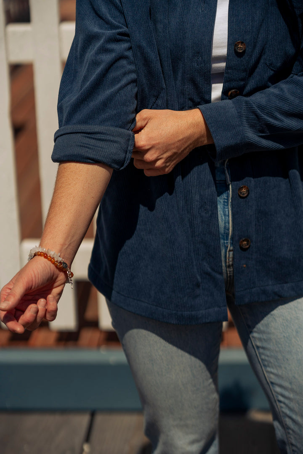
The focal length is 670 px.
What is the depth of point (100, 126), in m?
1.218
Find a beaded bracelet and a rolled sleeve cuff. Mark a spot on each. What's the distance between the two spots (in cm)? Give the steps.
Beaded bracelet: pixel (52, 260), depth ~ 119.4 cm
Rolled sleeve cuff: pixel (94, 145), depth ~ 121.2 cm
Offset in the image plane ~ 21.8 cm
Depth offset = 121.2 - 119.4 = 1.8 cm
Distance = sqrt(offset in the image plane**2 + depth offset**2) = sqrt(21.8**2 + 1.8**2) = 21.9 cm
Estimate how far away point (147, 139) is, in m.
1.247
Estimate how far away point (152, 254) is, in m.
1.329
